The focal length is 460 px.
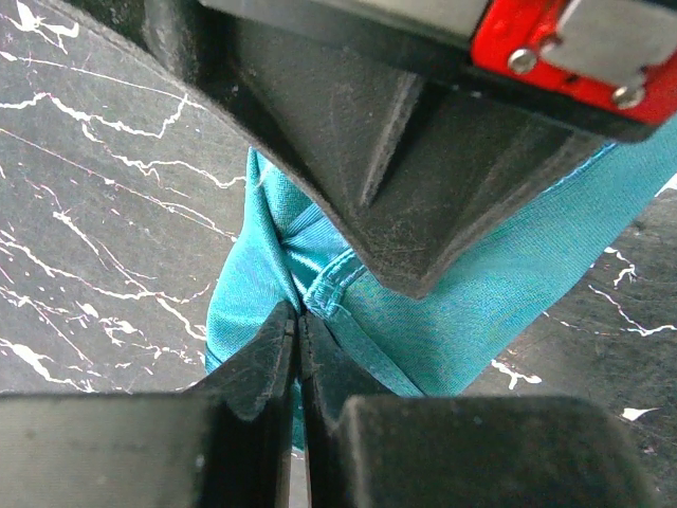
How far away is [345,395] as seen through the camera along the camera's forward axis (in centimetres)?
7.8

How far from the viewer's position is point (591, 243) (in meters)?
0.12

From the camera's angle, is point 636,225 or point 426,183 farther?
point 636,225

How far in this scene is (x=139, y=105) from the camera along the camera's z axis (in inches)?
6.30

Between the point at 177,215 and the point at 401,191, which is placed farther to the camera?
the point at 177,215

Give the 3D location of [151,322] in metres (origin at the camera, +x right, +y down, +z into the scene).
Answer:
(-0.083, 0.030, 0.198)

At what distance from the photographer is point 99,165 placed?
0.576 feet

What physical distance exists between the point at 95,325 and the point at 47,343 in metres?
0.04

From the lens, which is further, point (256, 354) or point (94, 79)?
point (94, 79)

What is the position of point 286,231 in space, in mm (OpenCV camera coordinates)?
(-16, -7, 140)

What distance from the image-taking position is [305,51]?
0.250ft

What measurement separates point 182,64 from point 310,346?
0.212 ft

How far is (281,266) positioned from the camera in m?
0.14

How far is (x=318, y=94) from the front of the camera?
0.08m

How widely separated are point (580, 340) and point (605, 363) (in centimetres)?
1.0

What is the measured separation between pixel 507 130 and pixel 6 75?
19.7 cm

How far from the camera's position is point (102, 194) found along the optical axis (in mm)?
181
